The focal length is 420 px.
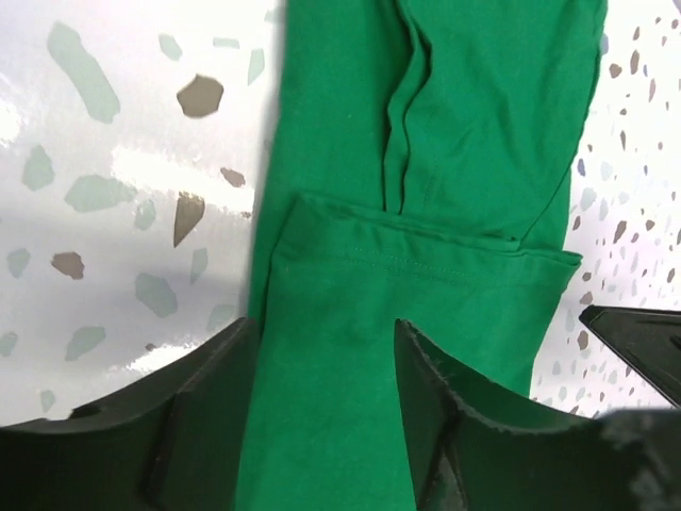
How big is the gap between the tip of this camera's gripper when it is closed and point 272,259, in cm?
4.8

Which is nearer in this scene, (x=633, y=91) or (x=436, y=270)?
(x=436, y=270)

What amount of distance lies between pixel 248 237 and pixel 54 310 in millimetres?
75

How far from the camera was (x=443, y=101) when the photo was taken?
0.697ft

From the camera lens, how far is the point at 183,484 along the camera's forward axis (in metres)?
0.08

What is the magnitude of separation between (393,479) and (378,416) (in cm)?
4.8

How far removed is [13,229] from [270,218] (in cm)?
9.0

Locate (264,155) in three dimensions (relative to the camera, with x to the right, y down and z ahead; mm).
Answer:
(-36, -44, 178)

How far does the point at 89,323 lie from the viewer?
0.15 m

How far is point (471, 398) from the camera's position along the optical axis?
0.08m

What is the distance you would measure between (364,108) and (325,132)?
0.081 ft

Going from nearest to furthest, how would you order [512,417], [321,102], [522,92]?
[512,417]
[321,102]
[522,92]

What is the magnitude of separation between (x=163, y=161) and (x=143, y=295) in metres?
0.05

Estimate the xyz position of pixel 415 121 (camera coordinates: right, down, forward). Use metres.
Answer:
(0.034, -0.068, 0.206)

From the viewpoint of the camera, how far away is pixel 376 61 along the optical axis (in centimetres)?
19.5

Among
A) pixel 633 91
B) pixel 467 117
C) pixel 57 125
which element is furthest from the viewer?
pixel 633 91

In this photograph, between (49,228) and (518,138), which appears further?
(518,138)

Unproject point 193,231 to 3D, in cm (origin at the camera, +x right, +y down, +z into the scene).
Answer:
(-6.2, -1.1, 16.8)

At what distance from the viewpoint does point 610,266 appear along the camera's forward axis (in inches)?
14.35

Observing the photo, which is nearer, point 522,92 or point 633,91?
point 522,92

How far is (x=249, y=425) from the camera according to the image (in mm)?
187

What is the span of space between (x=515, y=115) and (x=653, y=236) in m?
0.26

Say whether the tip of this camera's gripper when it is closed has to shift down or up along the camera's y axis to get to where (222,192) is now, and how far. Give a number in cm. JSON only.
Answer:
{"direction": "up", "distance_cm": 5.2}

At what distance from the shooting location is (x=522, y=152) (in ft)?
0.83

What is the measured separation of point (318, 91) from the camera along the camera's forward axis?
183mm

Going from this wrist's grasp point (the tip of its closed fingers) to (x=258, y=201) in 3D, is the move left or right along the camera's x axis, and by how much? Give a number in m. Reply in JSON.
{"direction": "left", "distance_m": 0.031}

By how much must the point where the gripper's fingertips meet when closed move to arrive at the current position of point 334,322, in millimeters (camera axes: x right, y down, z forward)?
(2, 6, 54)
